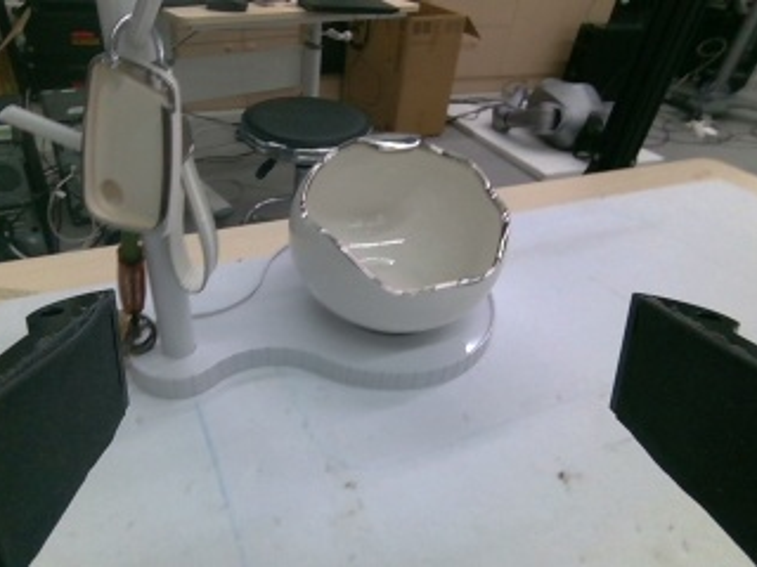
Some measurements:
direction to move the white egg-shaped bowl at (398, 218) to reach the white stand at (277, 331), left or right: left
The vertical direction in the picture that takes the white egg-shaped bowl at (398, 218) to the white stand at (277, 331) is down.
